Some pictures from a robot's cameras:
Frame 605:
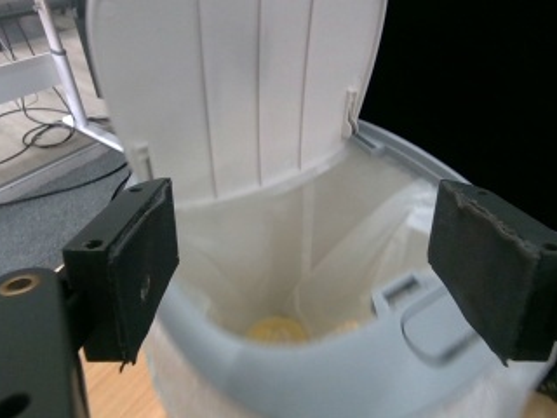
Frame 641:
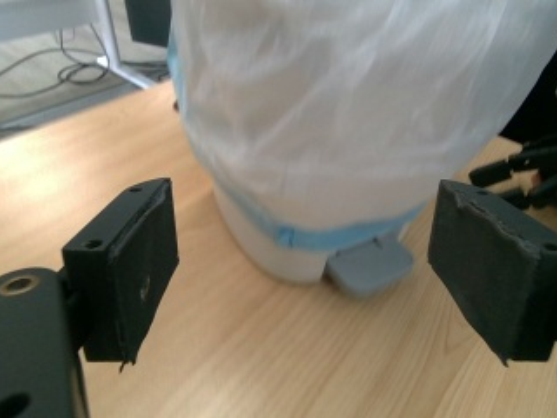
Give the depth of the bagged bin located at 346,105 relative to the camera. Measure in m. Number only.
0.170
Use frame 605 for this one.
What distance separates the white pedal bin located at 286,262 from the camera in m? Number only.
0.292
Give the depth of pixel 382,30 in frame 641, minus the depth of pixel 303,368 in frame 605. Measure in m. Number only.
0.023
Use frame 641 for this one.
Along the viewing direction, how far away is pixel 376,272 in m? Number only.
0.289
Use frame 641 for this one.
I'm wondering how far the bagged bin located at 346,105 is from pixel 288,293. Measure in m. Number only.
0.180
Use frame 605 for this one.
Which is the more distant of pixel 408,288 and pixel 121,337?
pixel 408,288
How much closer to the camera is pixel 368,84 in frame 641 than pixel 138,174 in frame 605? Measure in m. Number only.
0.036
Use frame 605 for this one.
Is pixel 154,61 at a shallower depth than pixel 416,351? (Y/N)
N
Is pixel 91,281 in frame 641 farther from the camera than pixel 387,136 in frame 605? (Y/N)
N
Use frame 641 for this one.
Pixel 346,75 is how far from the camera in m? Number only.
0.161
